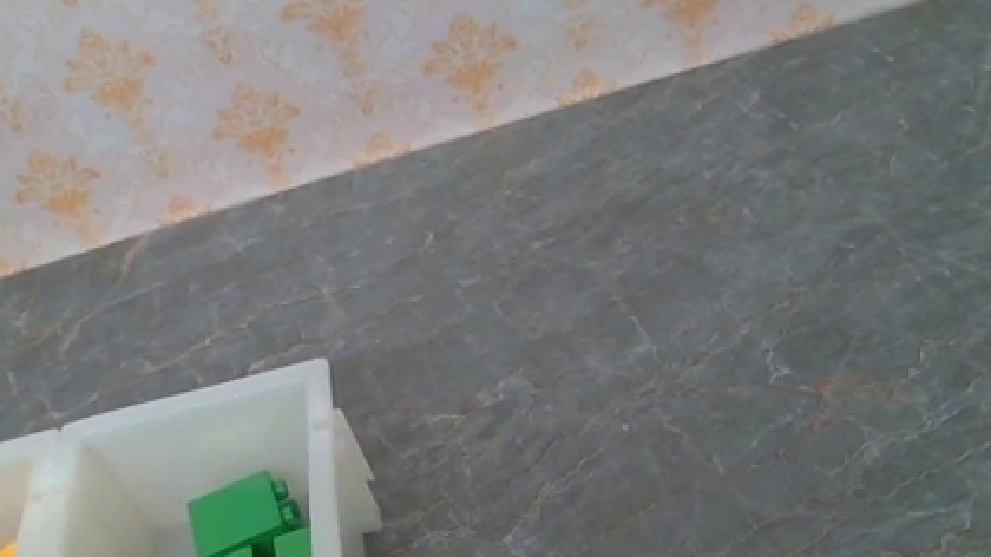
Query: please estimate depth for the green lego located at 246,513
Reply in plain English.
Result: It's roughly 39.4 cm from the lens.
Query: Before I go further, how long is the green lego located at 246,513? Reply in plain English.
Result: Around 4.3 cm long.
